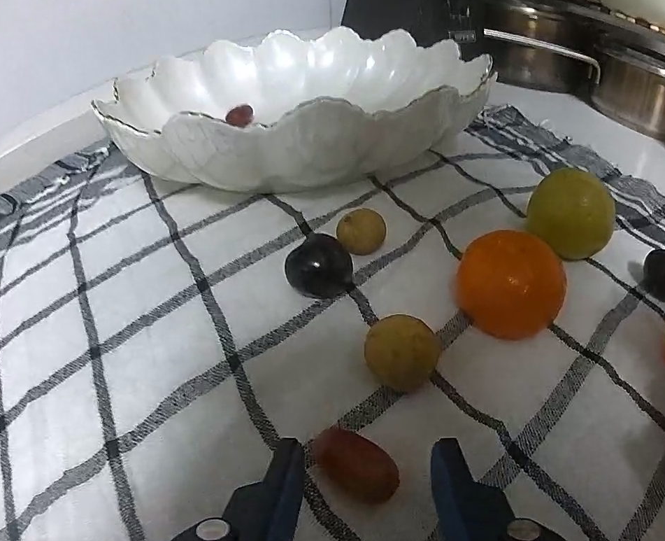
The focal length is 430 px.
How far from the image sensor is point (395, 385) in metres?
0.141

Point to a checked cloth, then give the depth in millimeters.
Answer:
[23, 355], 173 millimeters

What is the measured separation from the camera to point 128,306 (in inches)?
7.59

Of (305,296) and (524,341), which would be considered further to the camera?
(305,296)

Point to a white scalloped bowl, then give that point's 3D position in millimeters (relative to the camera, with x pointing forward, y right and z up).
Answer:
[303, 145], at (201, -15, 61)

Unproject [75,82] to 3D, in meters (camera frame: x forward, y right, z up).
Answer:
(0.344, -0.256, 0.197)

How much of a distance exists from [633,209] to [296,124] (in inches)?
8.88

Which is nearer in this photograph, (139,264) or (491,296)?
(491,296)

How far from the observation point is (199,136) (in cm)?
19.3

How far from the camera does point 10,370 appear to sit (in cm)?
16.6

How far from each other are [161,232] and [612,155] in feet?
1.211

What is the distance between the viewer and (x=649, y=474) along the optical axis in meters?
0.108

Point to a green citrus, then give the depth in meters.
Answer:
(570, 213), 0.184 meters

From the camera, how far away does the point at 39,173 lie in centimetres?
33.5

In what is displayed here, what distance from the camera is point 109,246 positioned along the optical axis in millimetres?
235

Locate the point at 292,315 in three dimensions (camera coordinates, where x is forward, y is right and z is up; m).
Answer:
(0.180, -0.017, -0.019)

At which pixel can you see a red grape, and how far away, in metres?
[356,465], 0.115 metres

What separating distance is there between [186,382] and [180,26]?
395 millimetres

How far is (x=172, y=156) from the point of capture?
0.213 m

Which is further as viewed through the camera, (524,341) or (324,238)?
(324,238)

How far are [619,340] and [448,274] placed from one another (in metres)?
0.085
